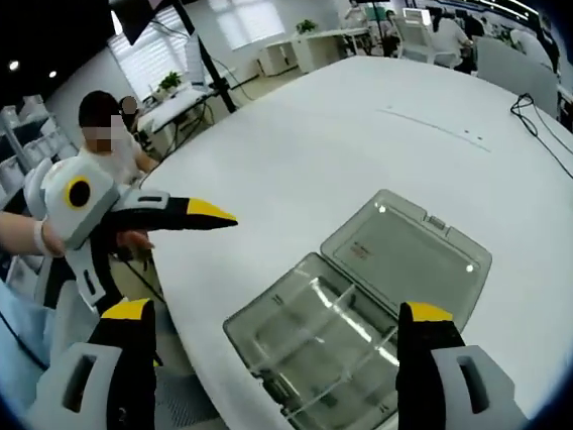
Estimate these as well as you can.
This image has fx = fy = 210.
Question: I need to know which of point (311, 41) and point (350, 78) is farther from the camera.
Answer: Point (311, 41)

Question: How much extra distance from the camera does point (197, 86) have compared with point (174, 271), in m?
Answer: About 0.441 m

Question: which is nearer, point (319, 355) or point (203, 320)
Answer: Point (319, 355)

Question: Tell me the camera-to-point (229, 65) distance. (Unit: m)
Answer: About 3.664 m

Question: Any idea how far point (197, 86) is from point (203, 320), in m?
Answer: About 0.895 m

